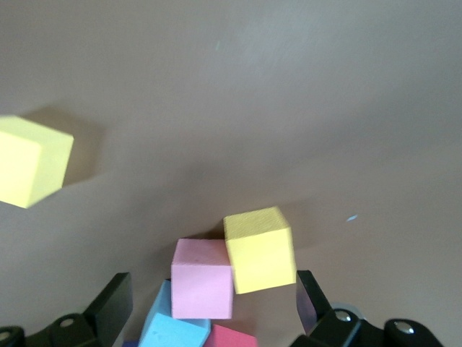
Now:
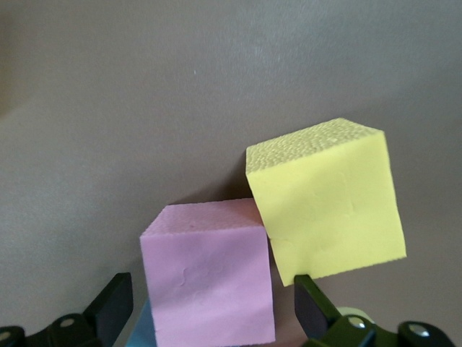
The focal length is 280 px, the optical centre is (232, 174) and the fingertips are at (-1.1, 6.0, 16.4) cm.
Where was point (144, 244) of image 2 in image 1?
[171, 270]
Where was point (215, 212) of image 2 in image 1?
[207, 250]
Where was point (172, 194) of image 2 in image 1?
[182, 234]
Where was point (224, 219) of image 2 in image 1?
[213, 257]
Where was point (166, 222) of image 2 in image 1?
[182, 254]
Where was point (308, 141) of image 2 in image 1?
[256, 223]
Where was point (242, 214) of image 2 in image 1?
[219, 255]
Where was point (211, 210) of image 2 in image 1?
[205, 247]
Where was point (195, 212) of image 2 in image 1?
[197, 247]
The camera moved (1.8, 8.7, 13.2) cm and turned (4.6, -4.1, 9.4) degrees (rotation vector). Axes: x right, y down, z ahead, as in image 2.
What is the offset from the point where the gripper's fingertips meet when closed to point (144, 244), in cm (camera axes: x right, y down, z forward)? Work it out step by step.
Same point in image 1: (171, 270)
Lens distortion: small
Corrected for the turn = (171, 270) rotated by (-4.6, 4.1, -9.4) degrees = (209, 302)
Shift in x = 209 - 144 = 65 px
Pixels from centre = 209 - 232 = -23 px
Depth = (focal length * move right - pixels from centre * move ahead) / shift = (280 * 1.8 - (-23) * 13.2) / 65 = (504 - (-303.6)) / 65 = 807.6 / 65 = 12.4 cm
Right of the camera = (x - centre x) * depth / focal length = (144 - 232) * 12.4 / 280 = -3.9 cm
Down from the camera = (y - centre y) * depth / focal length = (244 - 174) * 12.4 / 280 = 3.1 cm
From the fingertips = (right, down, depth) - fingertips = (-3.9, 3.1, 12.4) - (-1.1, 6.0, 16.4) = (-2.8, -2.9, -4.0) cm
Between the fingers? no
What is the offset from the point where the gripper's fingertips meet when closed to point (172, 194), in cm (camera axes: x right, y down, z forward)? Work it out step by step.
Same point in image 1: (182, 234)
Lens distortion: small
Corrected for the turn = (182, 234) rotated by (-4.6, 4.1, -9.4) degrees = (214, 263)
Shift in y = 263 - 194 = 69 px
Pixels from centre = 263 - 174 = 89 px
Depth = (focal length * move down - pixels from centre * move ahead) / shift = (280 * 8.7 - 89 * 13.2) / 69 = (2436 - 1174.8) / 69 = 1261.2 / 69 = 18.3 cm
Right of the camera = (x - centre x) * depth / focal length = (172 - 232) * 18.3 / 280 = -3.9 cm
Down from the camera = (y - centre y) * depth / focal length = (194 - 174) * 18.3 / 280 = 1.3 cm
From the fingertips = (right, down, depth) - fingertips = (-3.9, 1.3, 18.3) - (-1.1, 6.0, 16.4) = (-2.8, -4.7, 1.9) cm
Between the fingers? no
